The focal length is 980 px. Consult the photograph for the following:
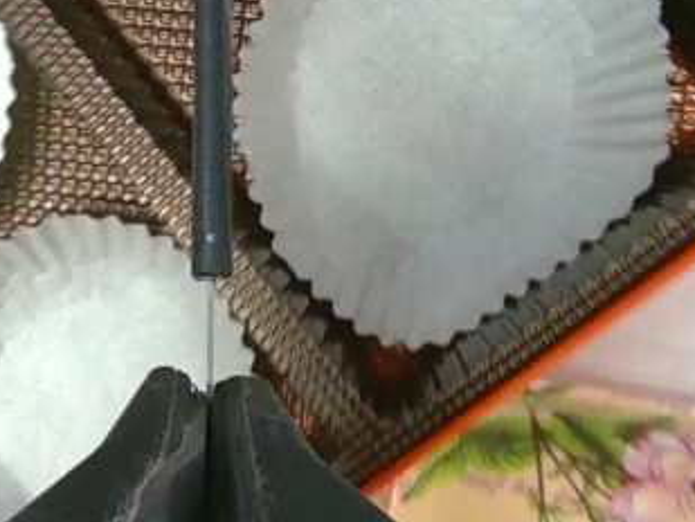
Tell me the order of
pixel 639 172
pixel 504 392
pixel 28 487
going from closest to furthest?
1. pixel 504 392
2. pixel 639 172
3. pixel 28 487

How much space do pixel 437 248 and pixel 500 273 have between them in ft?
0.049

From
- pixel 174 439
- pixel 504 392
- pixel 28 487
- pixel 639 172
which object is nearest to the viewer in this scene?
pixel 174 439

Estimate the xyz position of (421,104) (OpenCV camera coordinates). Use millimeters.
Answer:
(15, -34, 216)

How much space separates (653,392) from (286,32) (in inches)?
4.37

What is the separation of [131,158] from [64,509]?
10.6cm

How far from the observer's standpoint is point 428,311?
209mm

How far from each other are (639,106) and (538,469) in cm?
8.3

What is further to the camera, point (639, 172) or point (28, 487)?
point (28, 487)

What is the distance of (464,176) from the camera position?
0.216m

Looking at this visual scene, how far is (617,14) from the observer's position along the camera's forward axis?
7.94 inches

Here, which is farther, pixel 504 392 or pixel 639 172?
pixel 639 172

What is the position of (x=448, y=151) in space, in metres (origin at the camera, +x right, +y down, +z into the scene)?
(0.021, -0.024, 0.216)

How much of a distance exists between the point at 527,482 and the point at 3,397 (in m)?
0.125

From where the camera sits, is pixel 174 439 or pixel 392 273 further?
pixel 392 273

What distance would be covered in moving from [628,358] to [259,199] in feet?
0.299

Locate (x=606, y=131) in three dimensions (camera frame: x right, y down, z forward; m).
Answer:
(0.052, -0.026, 0.207)

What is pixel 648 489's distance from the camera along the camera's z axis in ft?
0.745

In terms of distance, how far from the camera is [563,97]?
0.212 meters

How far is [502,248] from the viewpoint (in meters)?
0.213

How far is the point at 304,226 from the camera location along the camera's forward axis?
0.209 m

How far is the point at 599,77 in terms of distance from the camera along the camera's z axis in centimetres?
20.7

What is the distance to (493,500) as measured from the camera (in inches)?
9.03
